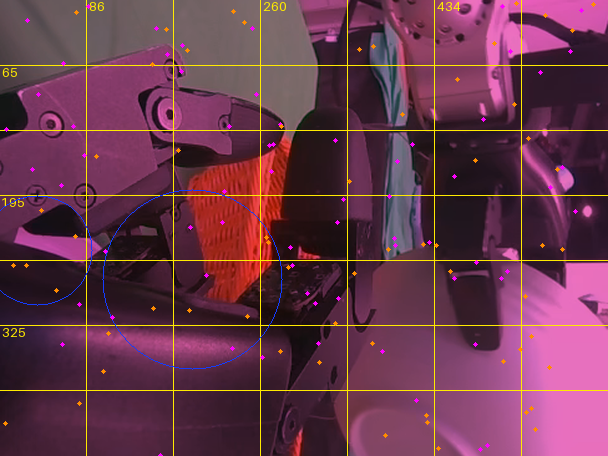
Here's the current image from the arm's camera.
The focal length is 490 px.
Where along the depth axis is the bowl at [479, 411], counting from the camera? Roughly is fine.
That's 10 inches.
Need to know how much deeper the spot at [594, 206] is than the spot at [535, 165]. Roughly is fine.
Just about 197 inches.
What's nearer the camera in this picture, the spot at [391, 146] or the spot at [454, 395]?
It looks like the spot at [454, 395] is nearer.
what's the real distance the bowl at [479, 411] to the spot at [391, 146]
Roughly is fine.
Roughly 39 inches.
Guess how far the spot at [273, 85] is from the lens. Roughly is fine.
Estimated at 26 inches.
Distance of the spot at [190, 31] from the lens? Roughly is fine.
About 18 inches.
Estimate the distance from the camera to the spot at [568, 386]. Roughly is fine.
That's 10 inches.
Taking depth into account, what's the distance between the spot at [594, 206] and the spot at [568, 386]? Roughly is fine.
About 232 inches apart.
